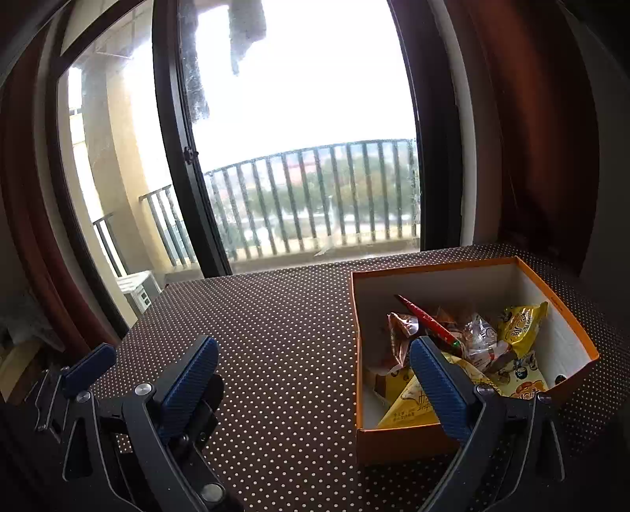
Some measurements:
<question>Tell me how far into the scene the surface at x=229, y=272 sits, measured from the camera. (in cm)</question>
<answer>around 82.9 centimeters</answer>
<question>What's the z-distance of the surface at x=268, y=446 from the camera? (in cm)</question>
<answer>around 23.0 centimeters</answer>
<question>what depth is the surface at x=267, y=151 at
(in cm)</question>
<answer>around 64.0 centimeters</answer>
